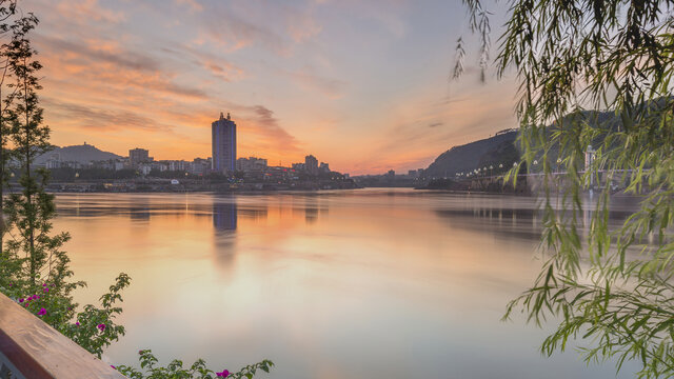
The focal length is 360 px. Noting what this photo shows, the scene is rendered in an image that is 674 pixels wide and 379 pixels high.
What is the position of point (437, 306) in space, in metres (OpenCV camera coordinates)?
(3.64, 4.25, 12.98)

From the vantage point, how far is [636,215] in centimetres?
433

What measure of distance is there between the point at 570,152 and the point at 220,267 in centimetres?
1813

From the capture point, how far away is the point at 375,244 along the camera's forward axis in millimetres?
25594

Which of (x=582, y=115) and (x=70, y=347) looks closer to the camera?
(x=70, y=347)

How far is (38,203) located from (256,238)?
18.1 metres

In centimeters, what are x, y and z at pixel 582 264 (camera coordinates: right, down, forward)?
(1226, 375, 1789)

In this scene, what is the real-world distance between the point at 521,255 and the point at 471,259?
11.0 ft

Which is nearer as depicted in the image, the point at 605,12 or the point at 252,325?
the point at 605,12

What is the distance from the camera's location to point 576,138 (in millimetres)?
2855

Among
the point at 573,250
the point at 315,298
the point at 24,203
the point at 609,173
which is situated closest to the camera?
the point at 573,250

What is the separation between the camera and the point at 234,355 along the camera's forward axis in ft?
31.3

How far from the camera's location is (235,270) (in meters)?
18.3

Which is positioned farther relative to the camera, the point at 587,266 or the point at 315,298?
the point at 587,266

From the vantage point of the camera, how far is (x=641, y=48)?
304cm

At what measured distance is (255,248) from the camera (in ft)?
78.8

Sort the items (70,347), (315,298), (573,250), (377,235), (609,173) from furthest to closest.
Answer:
(377,235) → (315,298) → (609,173) → (573,250) → (70,347)

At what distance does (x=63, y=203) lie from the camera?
6712 centimetres

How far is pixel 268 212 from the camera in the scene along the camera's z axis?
52.4 metres

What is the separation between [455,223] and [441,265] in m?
20.7

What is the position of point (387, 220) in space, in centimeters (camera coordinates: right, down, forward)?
(582, 361, 4175)

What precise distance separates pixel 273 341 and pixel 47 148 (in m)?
8.66

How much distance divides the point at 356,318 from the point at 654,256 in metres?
8.98
